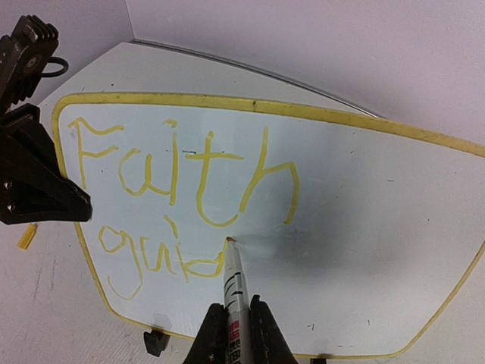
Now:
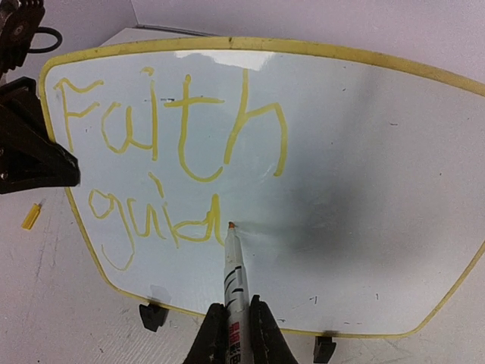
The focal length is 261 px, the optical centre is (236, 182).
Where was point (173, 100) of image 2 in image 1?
[194, 153]
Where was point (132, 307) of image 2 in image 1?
[134, 332]
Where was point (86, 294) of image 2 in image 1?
[86, 319]
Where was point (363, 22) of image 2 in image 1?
[357, 55]
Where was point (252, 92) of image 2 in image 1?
[270, 152]
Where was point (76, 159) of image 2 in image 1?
[89, 196]
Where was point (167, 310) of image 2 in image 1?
[168, 336]
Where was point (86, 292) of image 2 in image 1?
[86, 316]
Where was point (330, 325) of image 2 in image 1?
[325, 349]
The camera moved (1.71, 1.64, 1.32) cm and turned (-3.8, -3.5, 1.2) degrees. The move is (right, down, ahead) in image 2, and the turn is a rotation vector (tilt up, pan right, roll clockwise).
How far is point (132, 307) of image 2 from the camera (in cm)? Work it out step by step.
Match in image 1: (134, 332)
Lens distortion: too large to triangulate
Depth ≈ 23.7 cm
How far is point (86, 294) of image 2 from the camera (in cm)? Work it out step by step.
Match in image 1: (86, 319)
Lens distortion: too large to triangulate
Depth ≈ 24.3 cm
